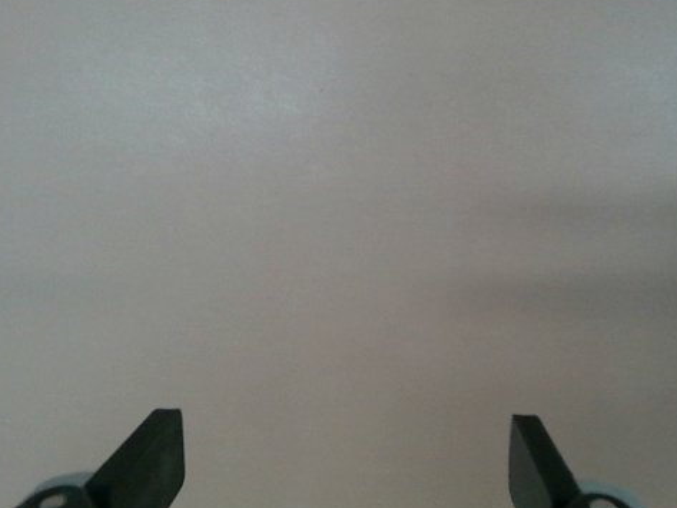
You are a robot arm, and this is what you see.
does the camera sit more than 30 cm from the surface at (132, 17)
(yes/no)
yes
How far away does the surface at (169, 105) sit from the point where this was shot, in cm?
58.0 cm
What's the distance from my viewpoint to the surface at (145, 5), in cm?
56.3 cm
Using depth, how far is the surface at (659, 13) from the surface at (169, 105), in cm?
49.9 cm
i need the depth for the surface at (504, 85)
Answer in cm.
53.9 cm
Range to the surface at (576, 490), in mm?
114 mm
